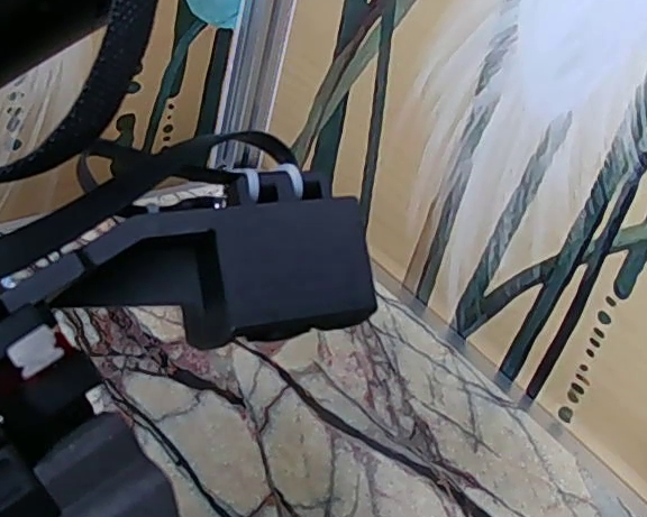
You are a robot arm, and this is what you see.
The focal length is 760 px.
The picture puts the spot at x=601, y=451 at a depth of 50.3 cm.
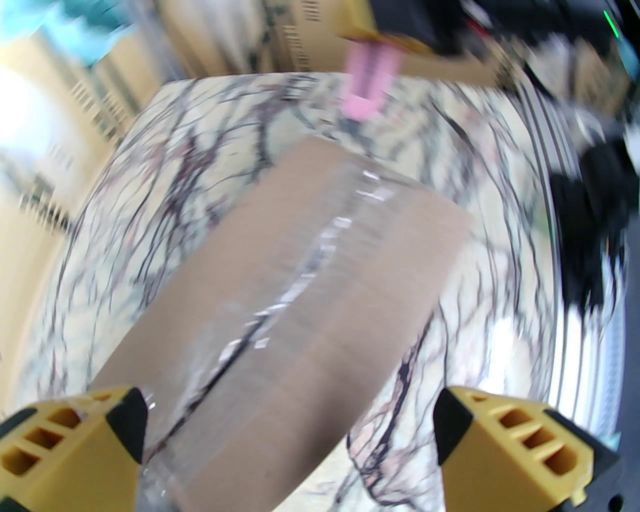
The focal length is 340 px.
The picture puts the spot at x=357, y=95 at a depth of 19.6 cm.
